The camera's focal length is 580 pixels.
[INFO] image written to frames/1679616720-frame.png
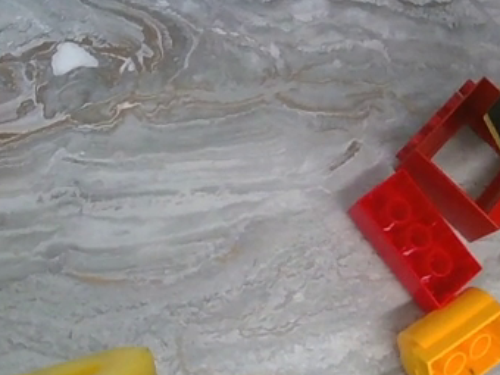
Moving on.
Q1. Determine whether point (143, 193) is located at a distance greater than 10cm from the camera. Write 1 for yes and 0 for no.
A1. 1

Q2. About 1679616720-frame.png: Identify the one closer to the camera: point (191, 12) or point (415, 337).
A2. point (415, 337)

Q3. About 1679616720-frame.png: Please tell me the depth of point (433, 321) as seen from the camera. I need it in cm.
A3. around 25.9cm

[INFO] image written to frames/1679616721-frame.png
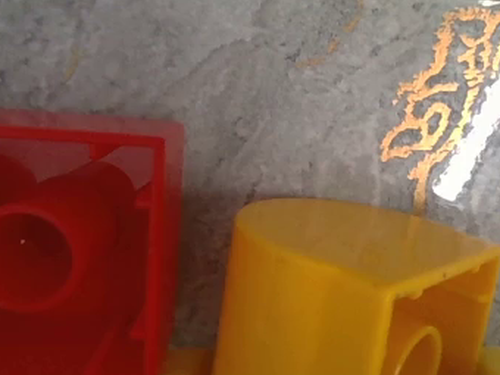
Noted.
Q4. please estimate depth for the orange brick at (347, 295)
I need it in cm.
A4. around 5.9cm

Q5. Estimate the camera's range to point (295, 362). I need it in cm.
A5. around 6.3cm

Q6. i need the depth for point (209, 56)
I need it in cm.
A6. around 8.7cm

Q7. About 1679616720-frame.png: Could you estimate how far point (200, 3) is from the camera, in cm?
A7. around 32.3cm

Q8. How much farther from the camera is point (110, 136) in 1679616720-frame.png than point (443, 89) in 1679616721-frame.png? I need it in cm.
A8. 20.7cm

